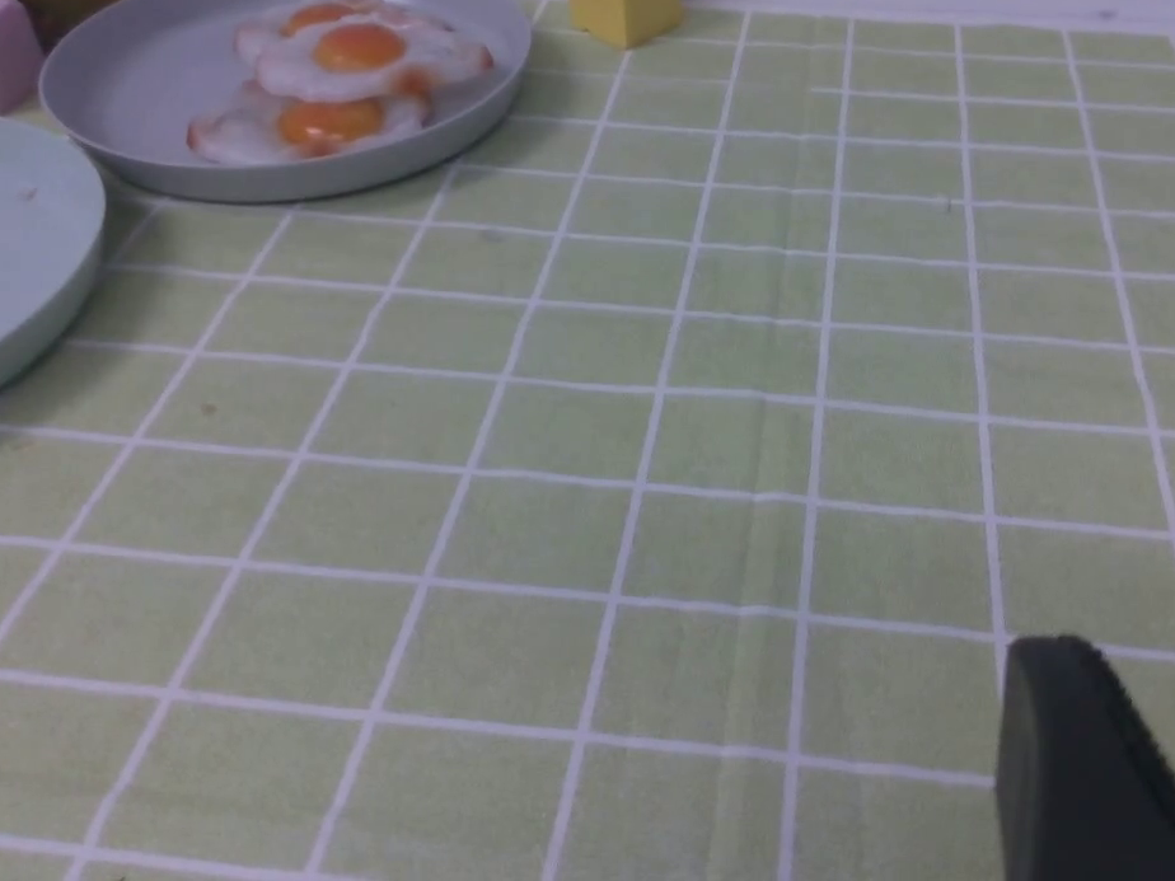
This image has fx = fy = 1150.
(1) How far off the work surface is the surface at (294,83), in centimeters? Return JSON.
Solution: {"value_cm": 1.5}
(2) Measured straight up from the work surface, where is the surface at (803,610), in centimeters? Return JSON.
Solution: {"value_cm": 0.0}
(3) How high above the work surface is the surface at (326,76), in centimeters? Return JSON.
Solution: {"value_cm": 1.7}
